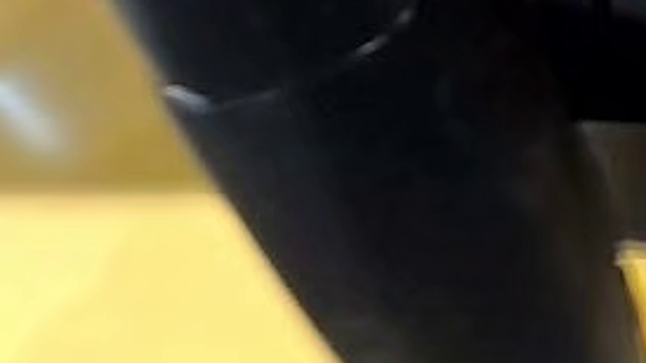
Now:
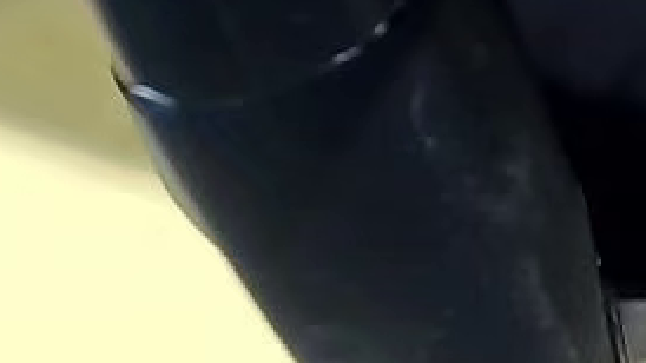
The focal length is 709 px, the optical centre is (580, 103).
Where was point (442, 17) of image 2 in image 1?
on the gripper
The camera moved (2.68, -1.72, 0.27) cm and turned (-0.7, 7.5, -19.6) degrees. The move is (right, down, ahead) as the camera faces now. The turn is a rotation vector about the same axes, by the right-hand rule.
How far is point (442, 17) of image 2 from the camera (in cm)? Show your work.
Same point in image 1: it moves with the camera, so can't triangulate
Depth by eye ≈ 5.2 cm
